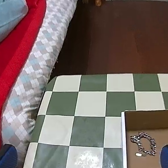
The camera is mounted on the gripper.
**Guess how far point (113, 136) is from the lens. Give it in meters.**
About 0.368 m

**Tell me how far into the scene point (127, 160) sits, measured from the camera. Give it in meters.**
About 0.323 m

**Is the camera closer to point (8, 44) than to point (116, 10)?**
Yes

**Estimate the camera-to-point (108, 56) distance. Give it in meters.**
About 1.262 m

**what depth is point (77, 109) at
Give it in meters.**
About 0.434 m

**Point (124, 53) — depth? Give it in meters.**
About 1.268 m

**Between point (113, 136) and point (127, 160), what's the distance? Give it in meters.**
About 0.064 m

